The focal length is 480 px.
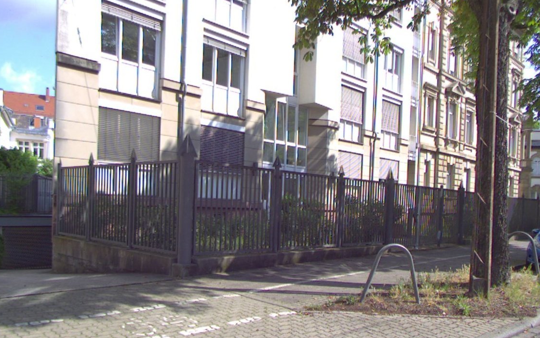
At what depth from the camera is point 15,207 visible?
2457 centimetres

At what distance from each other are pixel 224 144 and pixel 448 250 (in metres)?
8.18

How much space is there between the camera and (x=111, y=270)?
999 cm

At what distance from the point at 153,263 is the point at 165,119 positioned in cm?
724

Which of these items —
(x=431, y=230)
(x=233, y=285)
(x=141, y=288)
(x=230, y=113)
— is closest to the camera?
(x=141, y=288)

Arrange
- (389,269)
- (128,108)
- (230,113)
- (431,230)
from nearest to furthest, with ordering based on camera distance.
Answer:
(389,269), (128,108), (431,230), (230,113)

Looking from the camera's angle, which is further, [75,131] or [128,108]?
[128,108]

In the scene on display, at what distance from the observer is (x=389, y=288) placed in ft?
26.1

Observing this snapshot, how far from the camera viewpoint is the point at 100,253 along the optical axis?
10366 mm

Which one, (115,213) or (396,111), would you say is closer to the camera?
(115,213)

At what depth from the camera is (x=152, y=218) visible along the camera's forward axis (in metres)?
9.90

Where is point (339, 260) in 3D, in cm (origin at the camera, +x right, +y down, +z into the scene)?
(164, 209, 1131)

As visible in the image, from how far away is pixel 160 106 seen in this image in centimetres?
1516

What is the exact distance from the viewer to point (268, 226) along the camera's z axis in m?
10.7

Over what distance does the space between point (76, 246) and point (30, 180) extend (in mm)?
16577

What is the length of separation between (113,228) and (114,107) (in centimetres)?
473

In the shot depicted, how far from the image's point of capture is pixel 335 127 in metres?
22.2

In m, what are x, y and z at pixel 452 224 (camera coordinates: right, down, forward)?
(6.51, 1.93, 17.37)

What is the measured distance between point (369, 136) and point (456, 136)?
1053 cm

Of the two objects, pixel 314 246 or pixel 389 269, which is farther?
pixel 314 246

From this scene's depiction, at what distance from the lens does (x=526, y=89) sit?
20325 mm

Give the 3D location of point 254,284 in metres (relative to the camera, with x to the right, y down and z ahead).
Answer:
(-0.25, 1.85, 7.85)

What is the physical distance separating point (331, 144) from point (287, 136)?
7.87ft
